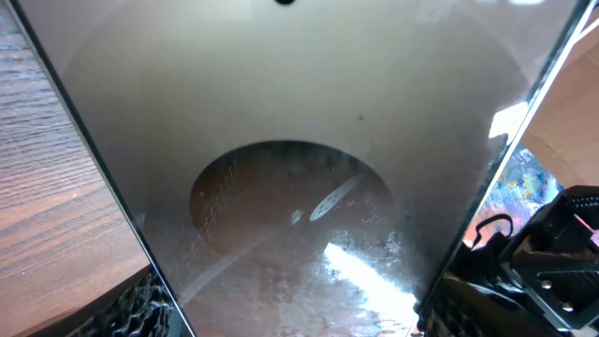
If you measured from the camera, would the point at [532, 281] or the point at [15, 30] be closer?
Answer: the point at [15, 30]
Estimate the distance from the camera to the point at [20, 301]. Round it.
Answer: 19 centimeters
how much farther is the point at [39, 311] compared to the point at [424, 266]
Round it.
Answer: 15 centimeters
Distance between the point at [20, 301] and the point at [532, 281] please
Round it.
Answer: 38 centimeters
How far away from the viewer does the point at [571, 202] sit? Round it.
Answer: 31 centimeters
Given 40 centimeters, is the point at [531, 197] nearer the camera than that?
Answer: no
